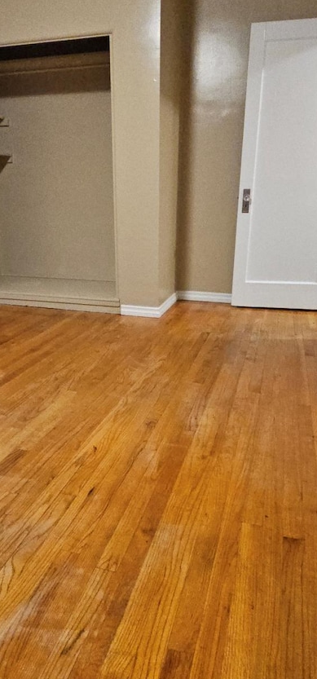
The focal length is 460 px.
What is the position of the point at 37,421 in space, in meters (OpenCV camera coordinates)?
(-0.53, 0.36, 1.98)

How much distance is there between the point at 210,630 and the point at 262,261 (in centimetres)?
319

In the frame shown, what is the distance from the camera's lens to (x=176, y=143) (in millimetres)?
3795

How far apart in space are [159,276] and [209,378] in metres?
1.34

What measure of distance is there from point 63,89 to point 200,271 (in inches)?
79.3

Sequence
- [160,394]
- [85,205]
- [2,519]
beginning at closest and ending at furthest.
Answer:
[2,519] → [160,394] → [85,205]

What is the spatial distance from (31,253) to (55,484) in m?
3.53

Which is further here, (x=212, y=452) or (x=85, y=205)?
(x=85, y=205)

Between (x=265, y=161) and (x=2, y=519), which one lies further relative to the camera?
(x=265, y=161)

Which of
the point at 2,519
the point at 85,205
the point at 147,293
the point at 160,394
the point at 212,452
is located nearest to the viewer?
the point at 2,519

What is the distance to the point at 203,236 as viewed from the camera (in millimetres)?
4049

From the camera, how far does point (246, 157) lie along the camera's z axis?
3.69m

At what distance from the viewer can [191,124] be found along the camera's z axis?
388 cm

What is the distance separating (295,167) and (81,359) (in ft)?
7.39

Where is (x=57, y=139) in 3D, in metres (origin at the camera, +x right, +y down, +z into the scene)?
(-0.94, -1.82, 4.30)

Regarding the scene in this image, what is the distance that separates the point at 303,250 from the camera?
376cm

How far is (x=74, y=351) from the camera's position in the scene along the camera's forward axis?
113 inches

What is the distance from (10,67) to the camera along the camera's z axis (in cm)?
411

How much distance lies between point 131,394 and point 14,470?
790mm

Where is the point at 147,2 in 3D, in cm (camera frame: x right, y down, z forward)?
(-8, -217, 312)

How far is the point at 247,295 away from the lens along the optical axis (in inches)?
155

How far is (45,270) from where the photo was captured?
4.68 metres

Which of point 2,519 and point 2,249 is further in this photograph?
point 2,249
